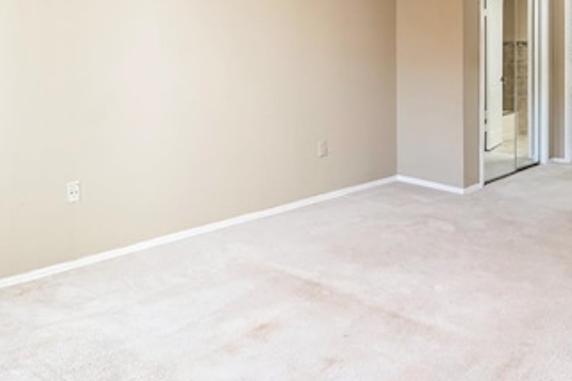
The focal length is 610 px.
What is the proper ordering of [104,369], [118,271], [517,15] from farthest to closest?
1. [517,15]
2. [118,271]
3. [104,369]

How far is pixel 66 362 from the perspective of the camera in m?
2.54

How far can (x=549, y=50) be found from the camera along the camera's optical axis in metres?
6.35

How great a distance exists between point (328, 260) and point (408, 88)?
2.49 metres

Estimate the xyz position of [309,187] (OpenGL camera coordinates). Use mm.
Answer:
(198, 32, -4977)

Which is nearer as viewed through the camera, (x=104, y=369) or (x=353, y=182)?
(x=104, y=369)

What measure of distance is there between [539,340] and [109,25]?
2.84 m

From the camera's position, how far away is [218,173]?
14.1 feet

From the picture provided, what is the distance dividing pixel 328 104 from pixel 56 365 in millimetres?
3117

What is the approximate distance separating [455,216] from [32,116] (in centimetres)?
293

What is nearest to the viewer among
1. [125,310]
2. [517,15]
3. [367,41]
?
[125,310]

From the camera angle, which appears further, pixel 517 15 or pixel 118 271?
pixel 517 15

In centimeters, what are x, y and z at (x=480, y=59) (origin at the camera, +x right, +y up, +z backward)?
(176, 118, -528)

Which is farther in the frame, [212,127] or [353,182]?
[353,182]

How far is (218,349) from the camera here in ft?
8.46

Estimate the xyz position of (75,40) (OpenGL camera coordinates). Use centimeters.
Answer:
(-118, 86, -347)

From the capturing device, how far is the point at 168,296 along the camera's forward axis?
317cm

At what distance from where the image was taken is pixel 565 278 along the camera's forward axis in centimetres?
320

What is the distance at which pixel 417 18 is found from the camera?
532 centimetres

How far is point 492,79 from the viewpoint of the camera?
592cm

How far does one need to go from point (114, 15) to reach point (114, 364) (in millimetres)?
2060

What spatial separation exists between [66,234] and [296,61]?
2.12 meters

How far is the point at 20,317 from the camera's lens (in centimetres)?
299
